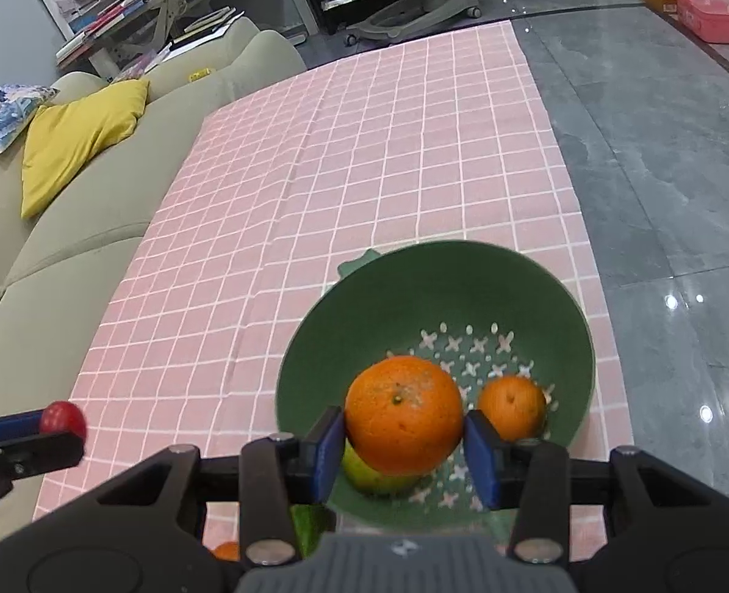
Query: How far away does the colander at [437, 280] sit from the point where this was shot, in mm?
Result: Its depth is about 338 millimetres.
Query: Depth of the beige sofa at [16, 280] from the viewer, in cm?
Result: 87.2 centimetres.
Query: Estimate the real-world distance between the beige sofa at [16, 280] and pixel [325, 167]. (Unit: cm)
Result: About 85.2 centimetres.
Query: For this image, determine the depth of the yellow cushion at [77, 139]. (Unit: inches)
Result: Maybe 42.1 inches.
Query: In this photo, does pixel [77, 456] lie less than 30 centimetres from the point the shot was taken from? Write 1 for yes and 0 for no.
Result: 1
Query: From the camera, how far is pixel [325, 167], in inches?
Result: Maybe 23.4 inches.
